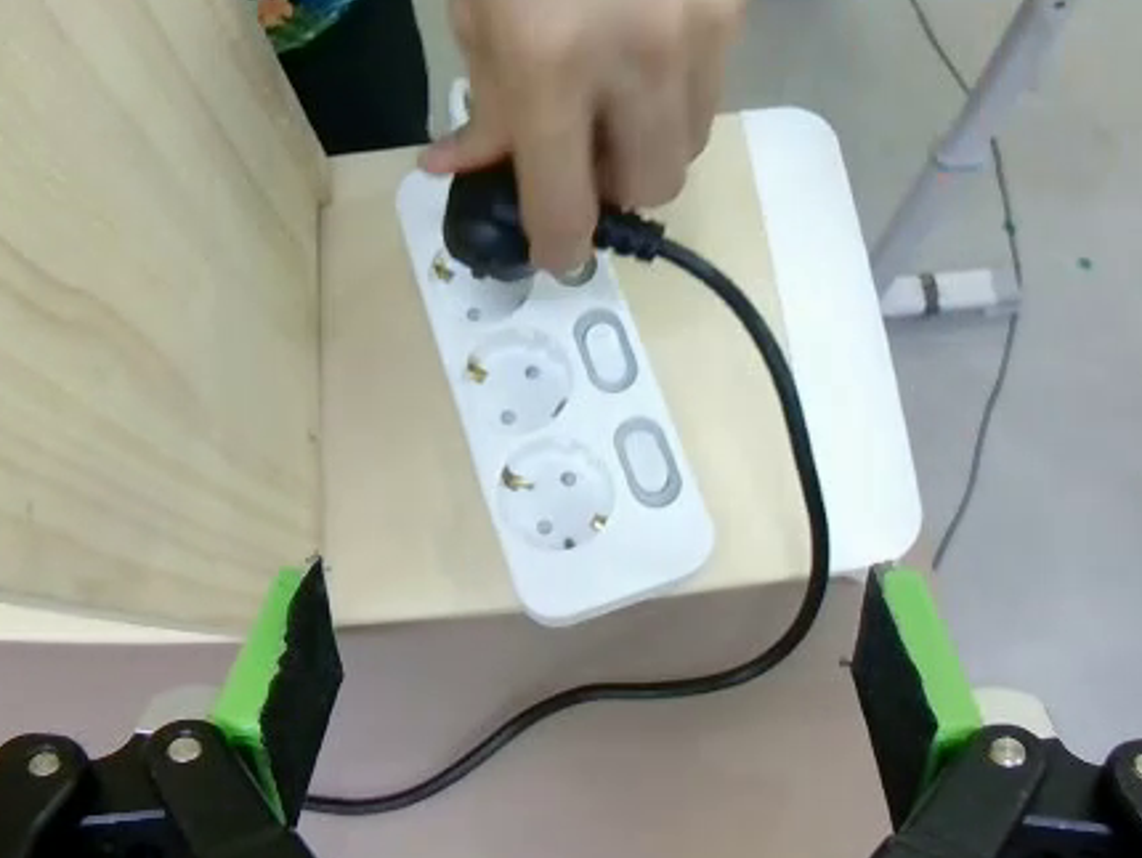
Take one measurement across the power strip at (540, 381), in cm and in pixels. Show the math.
True span ≈ 6.7 cm
Endpoints: (459, 409), (643, 348)
Span in pixels = sqrt((643 - 459)^2 + (409 - 348)^2) = 194 px
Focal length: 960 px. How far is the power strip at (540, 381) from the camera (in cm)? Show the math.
Depth = focal length * true span / span in pixels = 960 * 6.7 / 194 = 33.2 cm
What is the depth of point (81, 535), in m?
0.17
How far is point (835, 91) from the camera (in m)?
1.54
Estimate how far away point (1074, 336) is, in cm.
135.1
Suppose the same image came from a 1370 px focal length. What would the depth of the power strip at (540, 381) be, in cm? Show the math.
Depth = focal length * true span / span in pixels = 1370 * 6.7 / 194 = 47.3 cm
